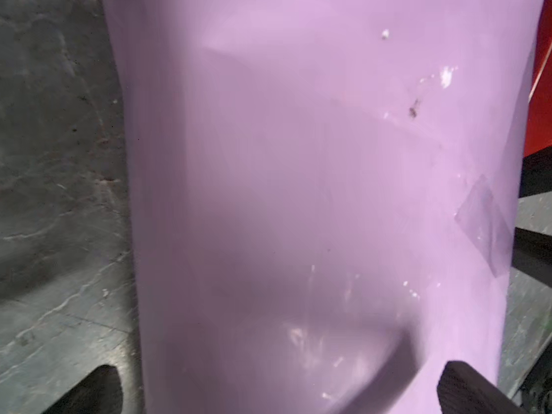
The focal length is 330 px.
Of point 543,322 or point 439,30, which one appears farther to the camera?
point 543,322

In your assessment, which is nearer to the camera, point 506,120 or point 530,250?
point 506,120

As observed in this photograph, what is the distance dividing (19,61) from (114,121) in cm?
3.0

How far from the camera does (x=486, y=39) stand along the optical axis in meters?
0.082

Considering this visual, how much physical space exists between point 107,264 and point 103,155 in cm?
3.8

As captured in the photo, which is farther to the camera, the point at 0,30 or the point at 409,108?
the point at 0,30

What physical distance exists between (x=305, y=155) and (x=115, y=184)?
0.083m

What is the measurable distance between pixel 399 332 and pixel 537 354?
1.455 ft

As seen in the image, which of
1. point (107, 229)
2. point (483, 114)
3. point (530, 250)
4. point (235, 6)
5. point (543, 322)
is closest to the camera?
point (235, 6)

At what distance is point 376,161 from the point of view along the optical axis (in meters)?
0.075

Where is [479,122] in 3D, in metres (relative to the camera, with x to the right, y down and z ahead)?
(0.056, -0.022, 0.090)

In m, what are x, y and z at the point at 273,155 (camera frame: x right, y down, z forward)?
(0.000, -0.010, 0.067)

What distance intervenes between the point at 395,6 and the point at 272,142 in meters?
0.036

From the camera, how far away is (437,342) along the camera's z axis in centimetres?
10.8

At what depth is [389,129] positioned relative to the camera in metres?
0.074

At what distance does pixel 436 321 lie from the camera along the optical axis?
10.6 cm

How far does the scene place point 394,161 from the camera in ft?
0.254

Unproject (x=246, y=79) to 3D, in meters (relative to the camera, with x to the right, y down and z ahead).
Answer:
(-0.005, -0.022, 0.061)

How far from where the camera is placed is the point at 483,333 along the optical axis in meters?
0.126

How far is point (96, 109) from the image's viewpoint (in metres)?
0.114

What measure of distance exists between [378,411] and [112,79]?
13.5 centimetres

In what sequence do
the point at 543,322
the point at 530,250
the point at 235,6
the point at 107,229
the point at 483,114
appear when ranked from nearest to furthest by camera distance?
the point at 235,6 < the point at 483,114 < the point at 107,229 < the point at 530,250 < the point at 543,322

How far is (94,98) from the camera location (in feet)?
0.373
